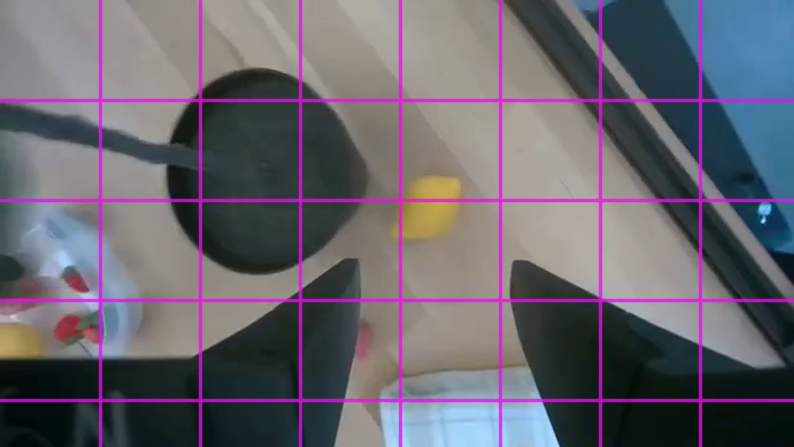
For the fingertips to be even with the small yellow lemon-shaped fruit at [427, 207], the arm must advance 19 centimetres.
